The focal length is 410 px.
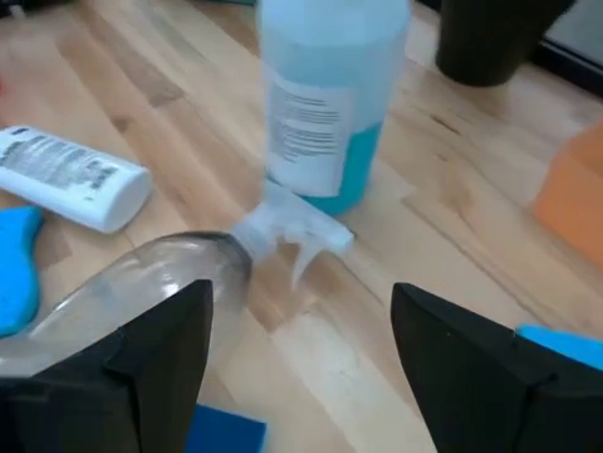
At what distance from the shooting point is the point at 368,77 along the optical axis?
0.233 meters

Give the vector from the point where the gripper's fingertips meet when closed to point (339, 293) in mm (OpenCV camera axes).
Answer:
(27, 30, 193)

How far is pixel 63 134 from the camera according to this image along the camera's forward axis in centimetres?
38.5

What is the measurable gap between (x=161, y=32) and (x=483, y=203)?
0.412m

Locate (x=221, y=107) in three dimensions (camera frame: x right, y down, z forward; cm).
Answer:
(-8.2, -12.1, 41.3)

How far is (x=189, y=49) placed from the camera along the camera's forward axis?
1.534ft

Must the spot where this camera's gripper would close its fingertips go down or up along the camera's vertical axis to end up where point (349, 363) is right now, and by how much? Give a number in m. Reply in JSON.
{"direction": "down", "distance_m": 0.071}

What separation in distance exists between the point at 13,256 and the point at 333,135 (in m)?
0.252

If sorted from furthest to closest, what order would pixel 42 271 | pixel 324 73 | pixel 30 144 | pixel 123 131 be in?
pixel 123 131, pixel 30 144, pixel 42 271, pixel 324 73

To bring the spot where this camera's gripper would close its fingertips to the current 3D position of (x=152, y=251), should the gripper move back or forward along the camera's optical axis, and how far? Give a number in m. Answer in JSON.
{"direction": "forward", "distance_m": 0.146}

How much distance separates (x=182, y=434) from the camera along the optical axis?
0.267ft

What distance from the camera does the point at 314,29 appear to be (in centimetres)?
21.3

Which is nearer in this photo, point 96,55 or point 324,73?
point 324,73

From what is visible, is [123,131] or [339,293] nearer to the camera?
[339,293]

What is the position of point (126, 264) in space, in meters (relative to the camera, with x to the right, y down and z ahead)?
(-0.112, 0.025, 0.252)

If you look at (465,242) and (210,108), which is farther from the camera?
(210,108)

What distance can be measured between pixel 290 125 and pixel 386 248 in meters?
0.127

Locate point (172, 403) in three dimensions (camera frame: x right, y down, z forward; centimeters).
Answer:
(-2.4, 3.3, 7.5)

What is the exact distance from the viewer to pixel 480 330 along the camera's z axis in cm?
7.8

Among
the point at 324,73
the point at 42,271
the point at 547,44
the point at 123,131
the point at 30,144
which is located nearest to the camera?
the point at 324,73

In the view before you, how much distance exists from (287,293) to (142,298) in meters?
0.105

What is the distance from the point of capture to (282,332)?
28.4cm

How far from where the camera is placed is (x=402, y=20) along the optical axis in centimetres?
22.4

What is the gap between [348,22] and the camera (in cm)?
21.2

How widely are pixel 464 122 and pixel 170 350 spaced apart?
40.1 centimetres

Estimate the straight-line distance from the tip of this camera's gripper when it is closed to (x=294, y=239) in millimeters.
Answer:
173

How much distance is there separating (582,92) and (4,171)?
552 mm
